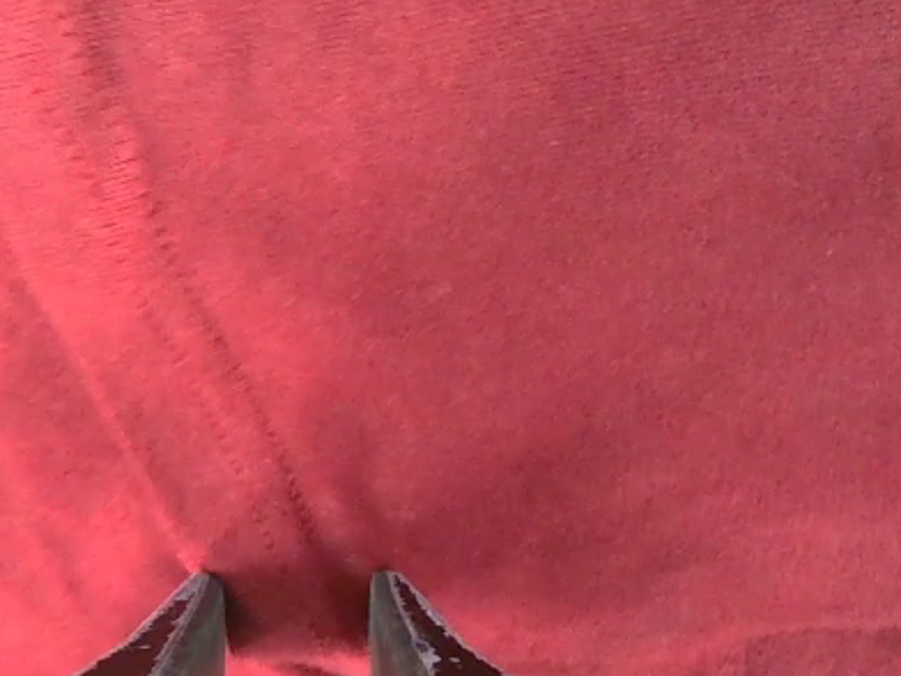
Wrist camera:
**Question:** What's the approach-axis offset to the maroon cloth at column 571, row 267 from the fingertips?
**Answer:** Roughly 1.7 centimetres ahead of the tips.

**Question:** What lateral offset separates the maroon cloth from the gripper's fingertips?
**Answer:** 3.7 centimetres to the right, roughly.

